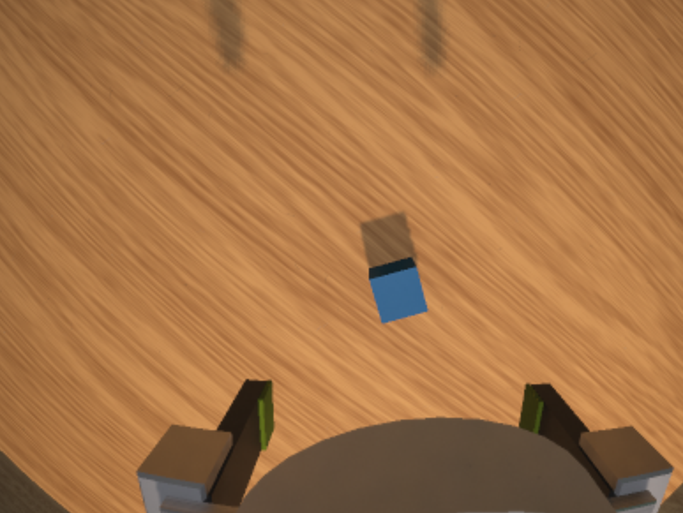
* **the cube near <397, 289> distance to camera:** 265 millimeters.
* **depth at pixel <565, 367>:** 300 millimeters.
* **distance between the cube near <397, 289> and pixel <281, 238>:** 80 millimeters.
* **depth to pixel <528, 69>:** 260 millimeters.
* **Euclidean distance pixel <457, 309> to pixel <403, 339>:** 41 millimeters.
